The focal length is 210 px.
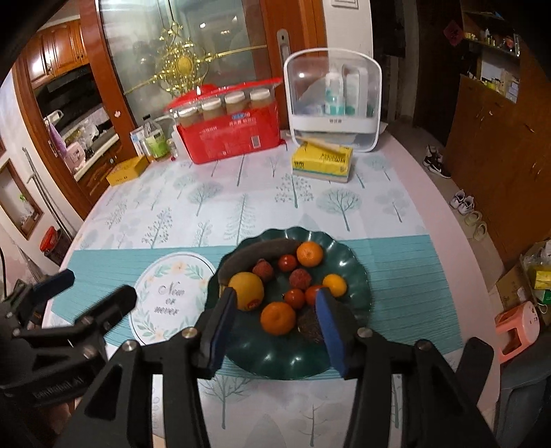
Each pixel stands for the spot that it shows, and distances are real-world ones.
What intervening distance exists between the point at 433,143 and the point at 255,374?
119.11 inches

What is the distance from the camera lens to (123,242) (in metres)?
0.440

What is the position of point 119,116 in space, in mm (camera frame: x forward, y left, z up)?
(594, 665, 508)

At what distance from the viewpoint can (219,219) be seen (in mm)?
437

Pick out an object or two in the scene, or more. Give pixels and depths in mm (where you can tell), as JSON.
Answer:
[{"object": "dark rough fruit", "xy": [310, 326], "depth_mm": 236}, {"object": "big yellow-orange fruit", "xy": [246, 289], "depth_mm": 273}, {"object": "blackened banana", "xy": [262, 250], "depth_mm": 329}, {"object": "pink stool", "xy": [517, 327]}, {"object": "dark green scalloped plate", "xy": [282, 358], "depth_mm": 241}]

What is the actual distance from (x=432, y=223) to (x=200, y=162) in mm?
649

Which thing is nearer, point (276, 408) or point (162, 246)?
point (276, 408)

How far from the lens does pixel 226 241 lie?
396mm

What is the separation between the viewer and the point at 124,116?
1.966ft

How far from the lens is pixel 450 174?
1.477 m

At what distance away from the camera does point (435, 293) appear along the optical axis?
266 millimetres

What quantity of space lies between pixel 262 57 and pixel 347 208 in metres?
0.589

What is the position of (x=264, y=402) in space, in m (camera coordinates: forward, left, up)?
(0.214, 0.016, -0.217)

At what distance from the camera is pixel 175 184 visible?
0.559m

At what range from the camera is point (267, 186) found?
1.589 ft

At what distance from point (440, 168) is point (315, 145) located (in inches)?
75.81

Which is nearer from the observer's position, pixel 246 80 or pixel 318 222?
pixel 318 222

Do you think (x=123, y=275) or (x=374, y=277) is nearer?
(x=374, y=277)
